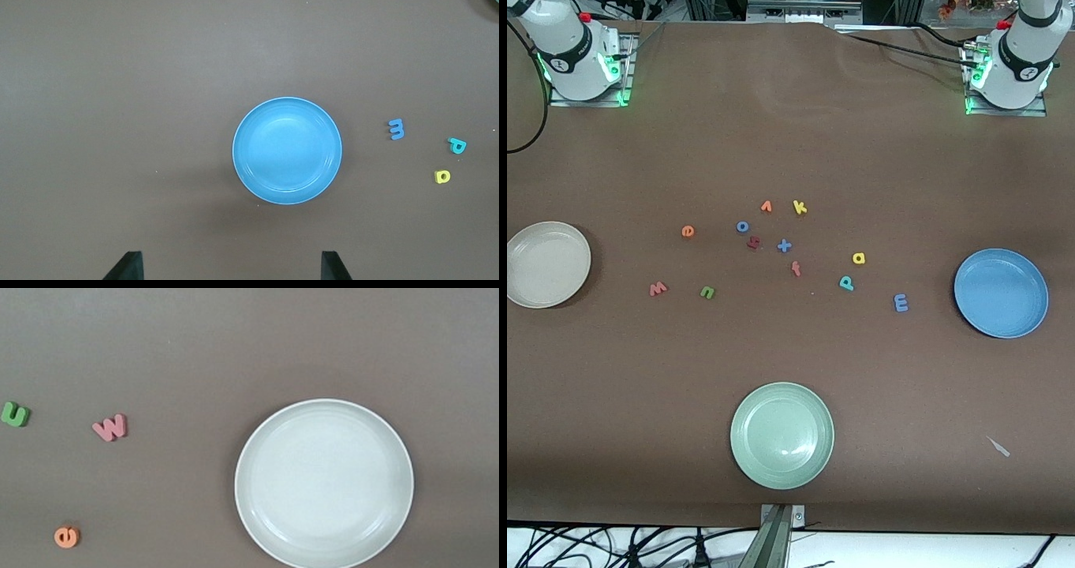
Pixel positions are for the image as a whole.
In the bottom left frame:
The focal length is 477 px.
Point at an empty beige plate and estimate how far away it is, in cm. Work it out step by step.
Location: (325, 485)
Endpoints: (234, 485), (413, 485)
Span in the image = 413 - 234 = 179 px
Physical span ≈ 20.0 cm
Distance from the camera = focal length · physical span / span in the image = 477 · 20.0 / 179 = 53.3 cm
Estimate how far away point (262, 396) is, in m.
0.529
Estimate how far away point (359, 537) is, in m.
0.557
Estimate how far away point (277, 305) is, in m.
0.509
